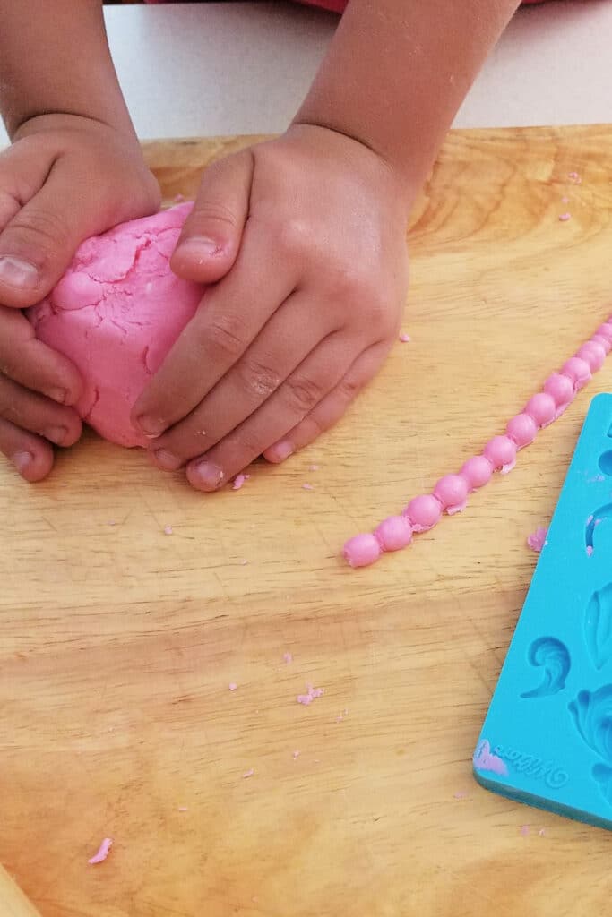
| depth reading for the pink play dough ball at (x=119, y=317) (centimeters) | 42 |
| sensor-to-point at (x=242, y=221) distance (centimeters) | 41 |
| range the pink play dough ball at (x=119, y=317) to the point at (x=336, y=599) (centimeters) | 12 |
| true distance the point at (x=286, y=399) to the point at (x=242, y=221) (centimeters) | 6 |
